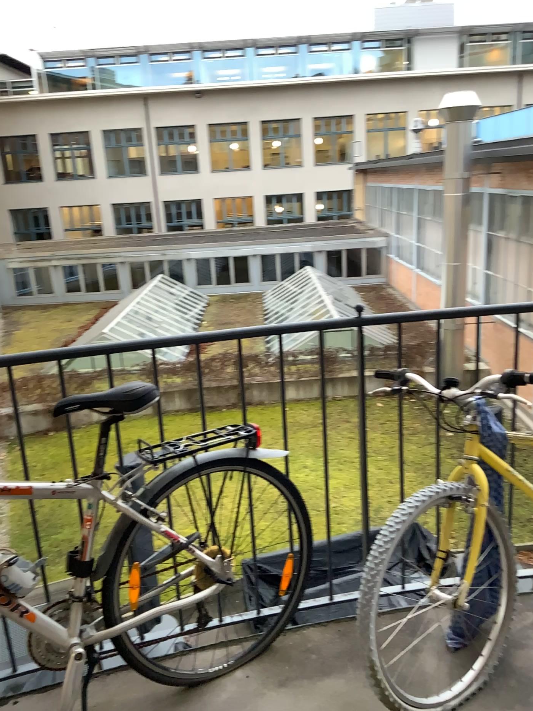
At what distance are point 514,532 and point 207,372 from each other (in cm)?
107

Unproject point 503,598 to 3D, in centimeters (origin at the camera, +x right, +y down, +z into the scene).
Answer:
(73, 75, 188)

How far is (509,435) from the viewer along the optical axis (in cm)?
183

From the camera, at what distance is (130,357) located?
178cm

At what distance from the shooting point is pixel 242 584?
6.34ft

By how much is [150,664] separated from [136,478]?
0.63 meters

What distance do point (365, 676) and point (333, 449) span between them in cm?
66

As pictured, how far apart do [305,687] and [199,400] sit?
0.89 metres

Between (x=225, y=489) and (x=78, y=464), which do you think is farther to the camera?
(x=225, y=489)

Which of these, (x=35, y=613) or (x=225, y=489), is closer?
(x=35, y=613)

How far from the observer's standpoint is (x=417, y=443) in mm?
2043

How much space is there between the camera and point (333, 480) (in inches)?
79.3

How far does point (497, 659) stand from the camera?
1848 millimetres

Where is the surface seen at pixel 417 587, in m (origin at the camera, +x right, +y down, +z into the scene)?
(0.49, 0.75, 1.99)

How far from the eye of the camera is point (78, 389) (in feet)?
5.55

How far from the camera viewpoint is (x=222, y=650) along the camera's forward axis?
1.91m

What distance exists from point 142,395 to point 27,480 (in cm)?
36

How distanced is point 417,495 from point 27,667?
1.16 meters

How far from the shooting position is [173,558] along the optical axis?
1821 mm

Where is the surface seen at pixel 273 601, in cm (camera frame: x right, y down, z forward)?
(2, 78, 194)
